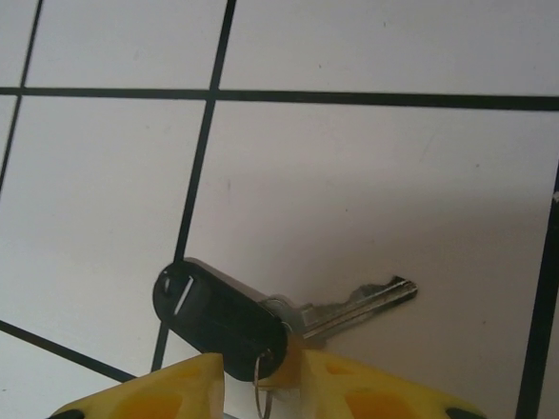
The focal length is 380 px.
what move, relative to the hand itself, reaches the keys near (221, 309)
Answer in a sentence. In the end effector's own frame, reaching the keys near (221, 309) takes a move of 12 mm to the left, 1 mm up and 23 mm forward.
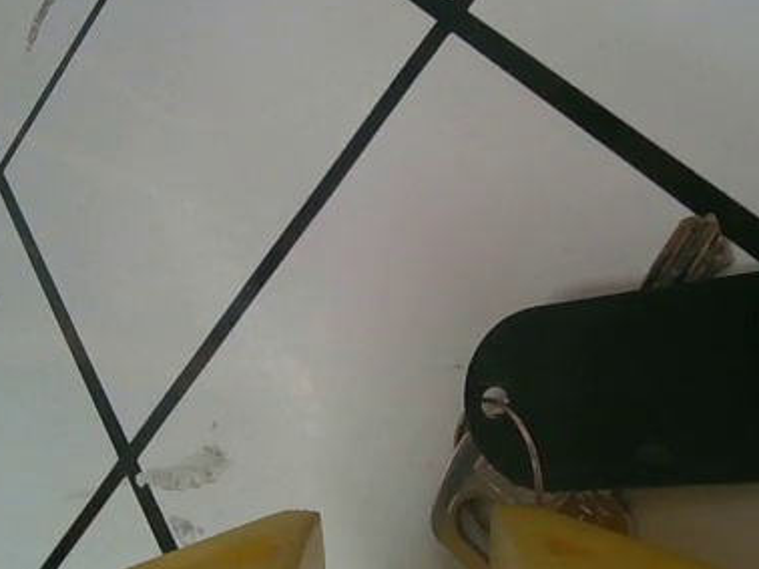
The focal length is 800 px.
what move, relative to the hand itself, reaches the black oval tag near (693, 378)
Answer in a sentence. In the end effector's own frame, reaching the black oval tag near (693, 378) takes a move of 32 mm to the right, 21 mm up and 5 mm forward.
